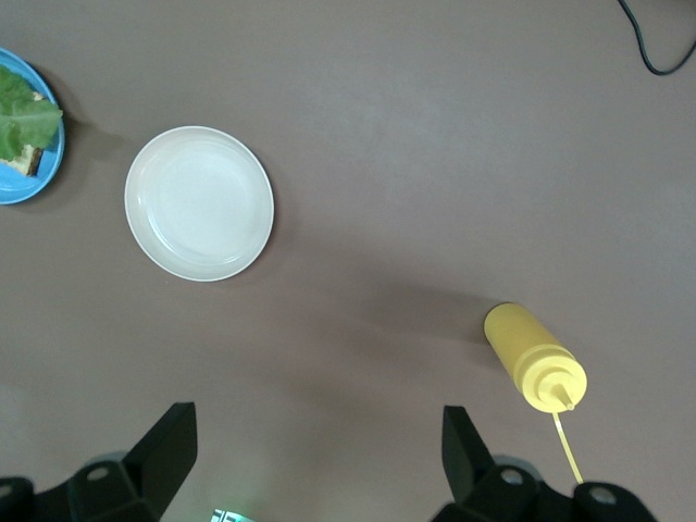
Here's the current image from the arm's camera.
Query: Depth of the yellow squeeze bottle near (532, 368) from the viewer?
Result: 40.2 centimeters
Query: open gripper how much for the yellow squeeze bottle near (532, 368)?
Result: 6.3 centimeters
